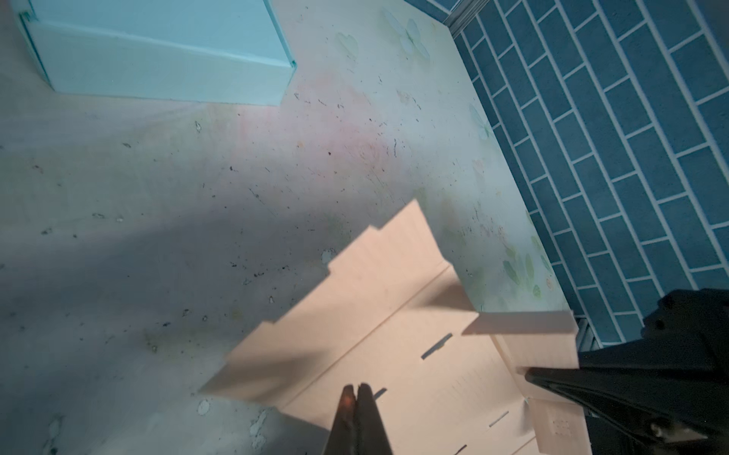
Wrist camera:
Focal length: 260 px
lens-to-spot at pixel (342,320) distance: 0.110 m
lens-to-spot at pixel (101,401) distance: 0.129 m
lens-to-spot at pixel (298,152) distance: 0.245 m
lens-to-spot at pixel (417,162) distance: 0.363 m
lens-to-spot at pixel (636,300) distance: 0.525 m
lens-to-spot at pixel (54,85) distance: 0.149 m
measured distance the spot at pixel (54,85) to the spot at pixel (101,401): 0.169 m
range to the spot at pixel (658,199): 0.473 m
